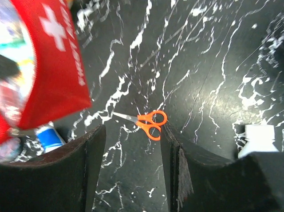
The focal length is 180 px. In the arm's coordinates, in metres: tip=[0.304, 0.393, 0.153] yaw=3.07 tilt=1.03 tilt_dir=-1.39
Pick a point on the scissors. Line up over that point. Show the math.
Scissors: pixel (142, 117)
Spot straight below the gripper: (166, 126)
Error right in the image ~ -0.037 m
Error up in the image ~ 0.013 m
Image right, in the arm's axes = (cos(yaw), sin(yaw)) = (cos(3.07), sin(3.07)) = (-0.997, 0.072)
Image up, in the arm's axes = (-sin(yaw), cos(yaw)) = (-0.072, -0.997)
Move = error right * image right + error up * image up = -0.037 * (-0.997, 0.072) + 0.013 * (-0.072, -0.997) = (0.036, -0.016) m
Target = tip + move = (0.304, 0.393) + (0.036, -0.016) = (0.340, 0.377) m
Distance to move = sqrt(0.036**2 + (-0.016)**2) = 0.039 m
Lined up to begin with (within 0.02 m)? 0.039 >= 0.02, so no
